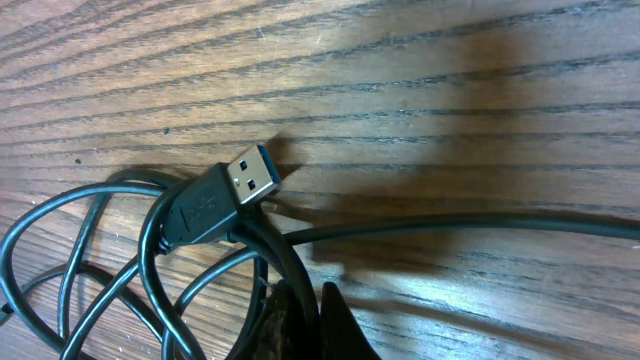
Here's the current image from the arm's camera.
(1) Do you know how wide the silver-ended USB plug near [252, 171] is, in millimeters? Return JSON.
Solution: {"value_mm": 12}
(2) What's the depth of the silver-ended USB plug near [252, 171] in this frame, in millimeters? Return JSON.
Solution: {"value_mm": 86}
